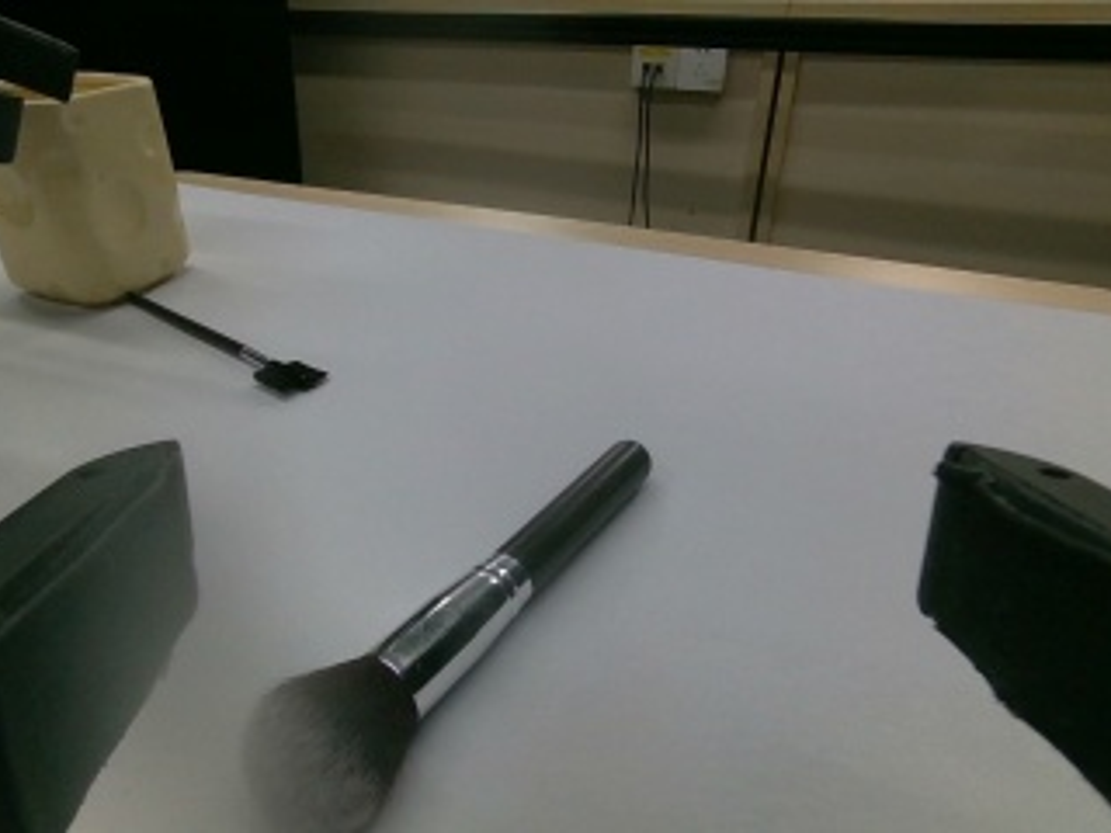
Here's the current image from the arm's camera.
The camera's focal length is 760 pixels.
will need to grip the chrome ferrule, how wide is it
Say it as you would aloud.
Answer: eighteen millimetres
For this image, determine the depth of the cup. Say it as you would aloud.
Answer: three hundred eighty-one millimetres
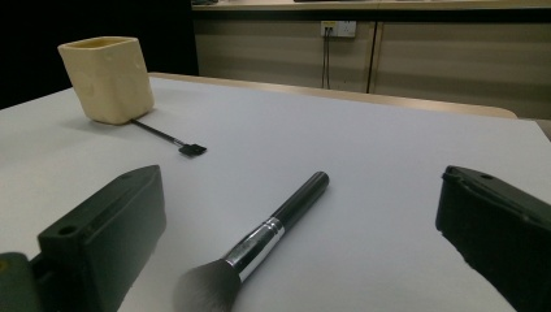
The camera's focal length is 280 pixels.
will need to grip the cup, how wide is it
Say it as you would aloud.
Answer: ninety-eight millimetres
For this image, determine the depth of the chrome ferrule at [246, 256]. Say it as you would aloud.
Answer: one hundred eighty-six millimetres
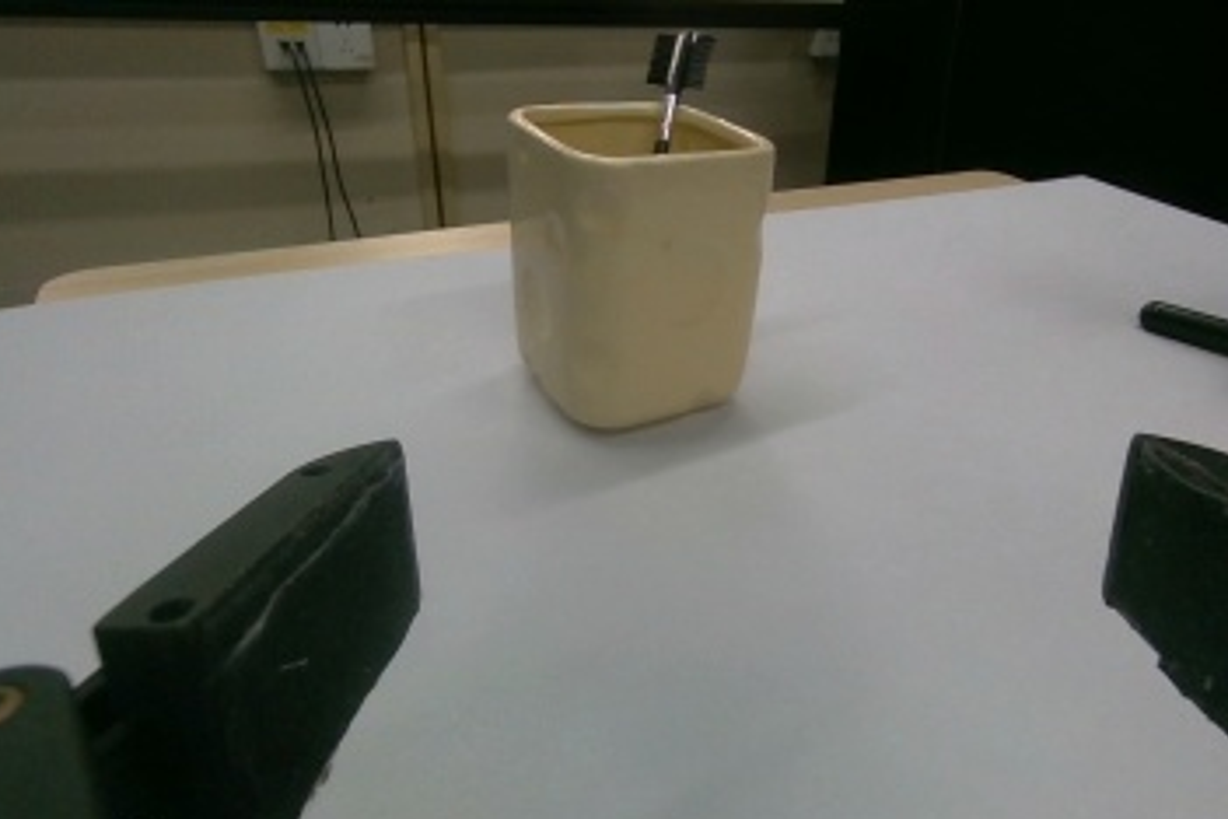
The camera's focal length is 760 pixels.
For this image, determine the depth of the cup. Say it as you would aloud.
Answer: two hundred fifty-one millimetres
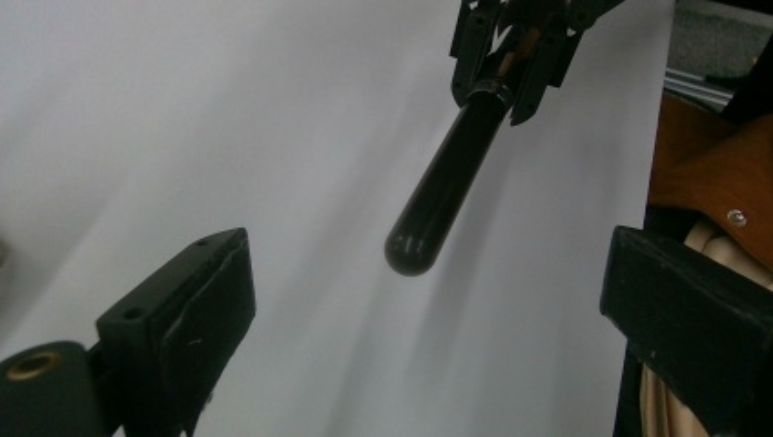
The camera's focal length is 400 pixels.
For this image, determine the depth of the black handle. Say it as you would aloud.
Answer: one hundred twenty-one millimetres
